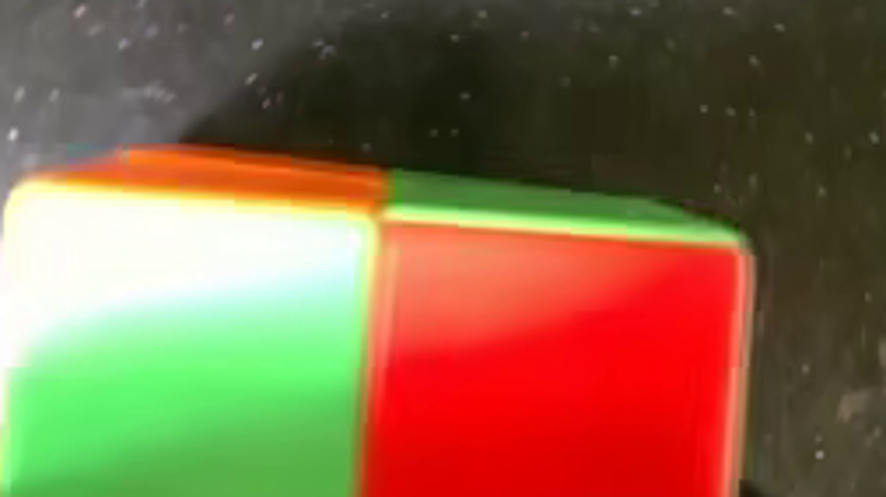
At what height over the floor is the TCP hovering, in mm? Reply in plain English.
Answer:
The fingertips are 25 millimeters off the floor.
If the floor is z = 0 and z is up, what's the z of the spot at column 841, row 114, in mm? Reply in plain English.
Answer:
Measured up from the floor, the spot at column 841, row 114 is at 0 millimeters.
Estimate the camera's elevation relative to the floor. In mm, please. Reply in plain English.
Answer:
The camera is 125 millimeters above the floor.
